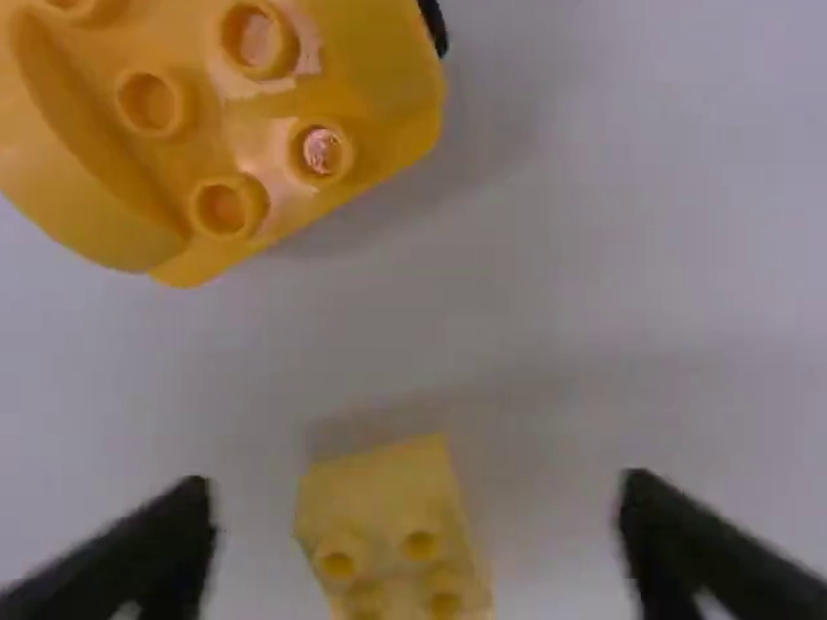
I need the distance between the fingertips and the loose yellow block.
0.006 m.
